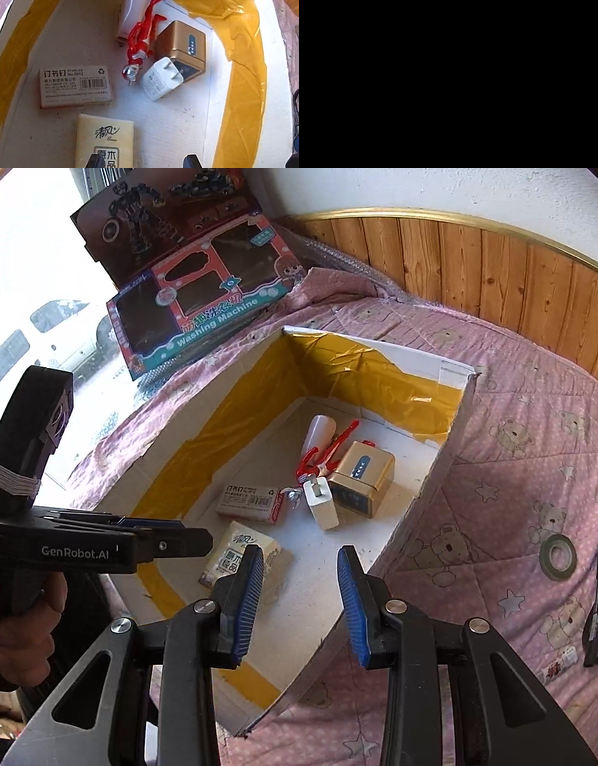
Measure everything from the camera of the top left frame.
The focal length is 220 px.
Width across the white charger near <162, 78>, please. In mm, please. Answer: 32
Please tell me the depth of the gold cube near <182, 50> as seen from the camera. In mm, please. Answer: 228
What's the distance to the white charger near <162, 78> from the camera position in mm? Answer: 216
